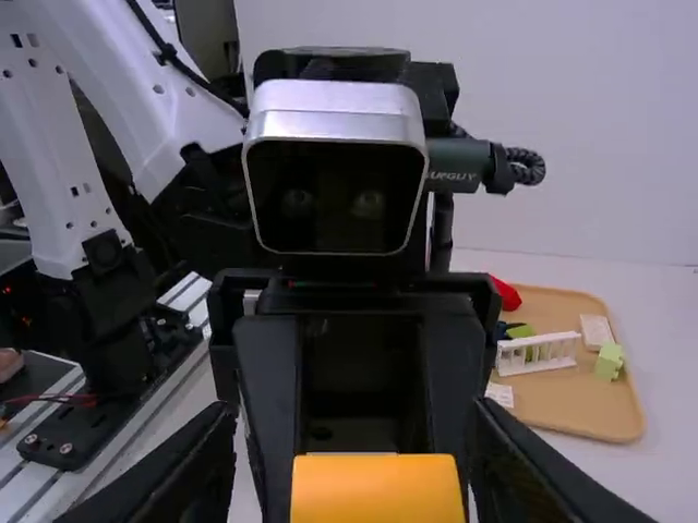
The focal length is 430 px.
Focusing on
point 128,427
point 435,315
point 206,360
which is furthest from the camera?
point 206,360

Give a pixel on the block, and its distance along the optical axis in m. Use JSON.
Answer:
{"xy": [378, 491], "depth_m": 0.078}

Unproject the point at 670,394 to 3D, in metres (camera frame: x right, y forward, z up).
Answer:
(0.350, 0.464, -0.141)

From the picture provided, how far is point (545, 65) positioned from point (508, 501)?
27.49 inches

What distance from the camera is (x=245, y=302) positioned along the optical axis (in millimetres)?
145

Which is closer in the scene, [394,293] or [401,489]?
[401,489]

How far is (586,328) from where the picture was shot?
1.798 feet

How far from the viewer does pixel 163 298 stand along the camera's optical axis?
62.7 centimetres

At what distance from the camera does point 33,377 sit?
52.5 centimetres

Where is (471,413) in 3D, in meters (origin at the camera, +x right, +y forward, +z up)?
(0.026, 0.092, -0.032)

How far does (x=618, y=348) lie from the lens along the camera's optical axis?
482mm

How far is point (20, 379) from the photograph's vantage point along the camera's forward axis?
522 mm

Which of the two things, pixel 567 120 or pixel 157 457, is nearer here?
pixel 157 457

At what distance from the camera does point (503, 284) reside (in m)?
0.61

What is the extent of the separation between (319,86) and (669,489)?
457mm

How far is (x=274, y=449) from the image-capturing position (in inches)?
4.06

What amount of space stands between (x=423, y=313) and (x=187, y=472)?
0.08 meters

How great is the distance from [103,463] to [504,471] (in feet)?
1.42
